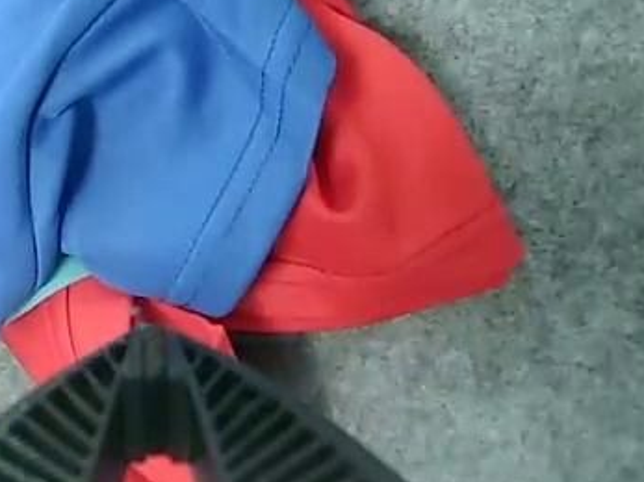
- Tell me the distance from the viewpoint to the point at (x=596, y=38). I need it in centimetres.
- 25.9 centimetres
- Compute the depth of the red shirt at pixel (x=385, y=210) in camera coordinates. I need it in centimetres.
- 22.0 centimetres
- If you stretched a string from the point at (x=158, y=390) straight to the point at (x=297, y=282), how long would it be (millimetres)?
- 118 millimetres
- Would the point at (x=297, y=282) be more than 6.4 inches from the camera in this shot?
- yep
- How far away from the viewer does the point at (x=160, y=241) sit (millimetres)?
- 212 millimetres
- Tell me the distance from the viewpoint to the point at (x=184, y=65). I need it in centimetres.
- 20.5 centimetres
